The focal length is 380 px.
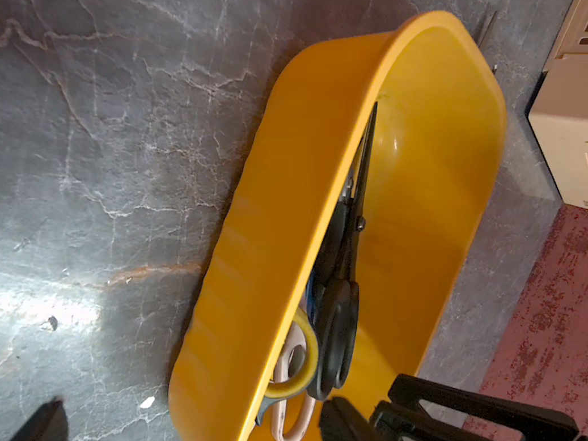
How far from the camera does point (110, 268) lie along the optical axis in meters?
0.158

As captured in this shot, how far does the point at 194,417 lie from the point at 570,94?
491 mm

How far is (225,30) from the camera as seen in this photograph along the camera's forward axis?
169mm

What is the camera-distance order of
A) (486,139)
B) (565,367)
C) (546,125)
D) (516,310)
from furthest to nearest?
(516,310) > (565,367) > (546,125) > (486,139)

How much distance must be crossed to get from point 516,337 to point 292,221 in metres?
0.777

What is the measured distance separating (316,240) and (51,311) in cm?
11.2

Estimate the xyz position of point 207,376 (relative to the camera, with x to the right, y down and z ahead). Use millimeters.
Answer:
(-40, 66, 172)

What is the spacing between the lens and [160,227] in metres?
0.173

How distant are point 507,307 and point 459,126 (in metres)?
0.558

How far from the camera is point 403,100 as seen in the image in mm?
269

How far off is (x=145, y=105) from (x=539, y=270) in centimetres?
83.1

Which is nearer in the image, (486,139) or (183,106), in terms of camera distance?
(183,106)

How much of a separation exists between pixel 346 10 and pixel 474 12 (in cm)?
16.4

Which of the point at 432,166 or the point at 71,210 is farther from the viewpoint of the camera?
the point at 432,166

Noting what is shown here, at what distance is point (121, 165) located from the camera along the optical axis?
0.487 ft

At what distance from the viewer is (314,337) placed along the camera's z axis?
0.210 meters

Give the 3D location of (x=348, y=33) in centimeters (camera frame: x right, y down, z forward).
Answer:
(2.9, -10.3, 23.4)

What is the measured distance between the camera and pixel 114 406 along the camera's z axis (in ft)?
0.601

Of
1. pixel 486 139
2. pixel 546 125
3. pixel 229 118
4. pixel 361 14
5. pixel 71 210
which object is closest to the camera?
pixel 71 210

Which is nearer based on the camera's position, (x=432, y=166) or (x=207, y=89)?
(x=207, y=89)

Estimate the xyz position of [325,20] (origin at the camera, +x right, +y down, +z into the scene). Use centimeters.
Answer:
(1.5, -10.3, 21.7)

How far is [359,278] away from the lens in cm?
30.4

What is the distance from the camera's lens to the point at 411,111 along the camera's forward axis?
275 mm
